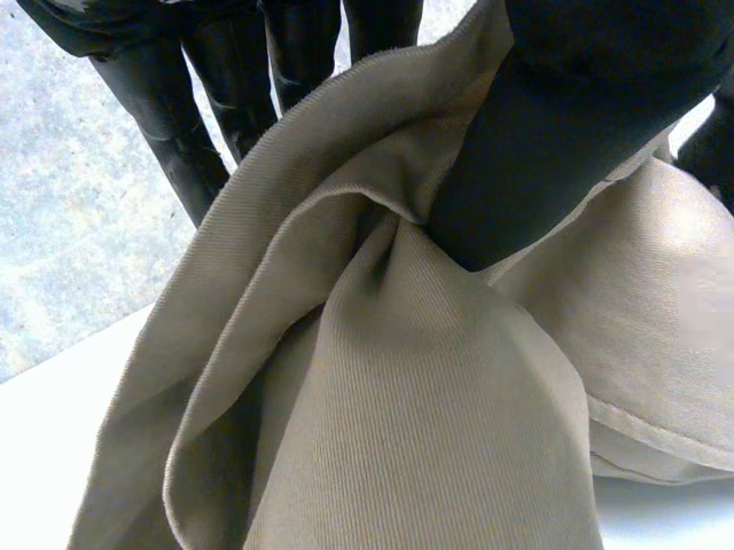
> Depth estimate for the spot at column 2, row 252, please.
566 mm.
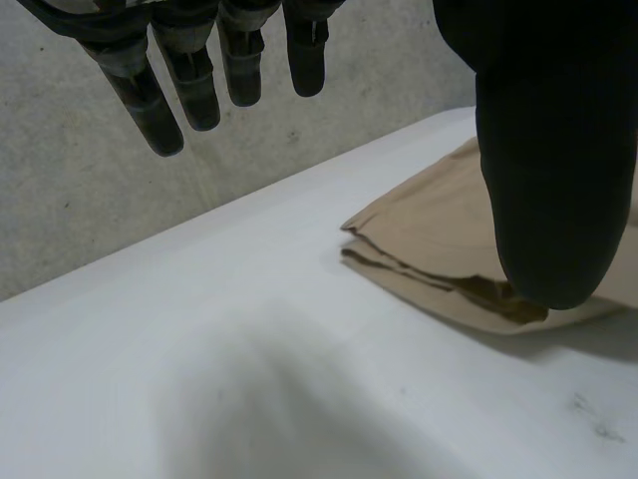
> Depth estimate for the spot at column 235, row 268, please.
471 mm.
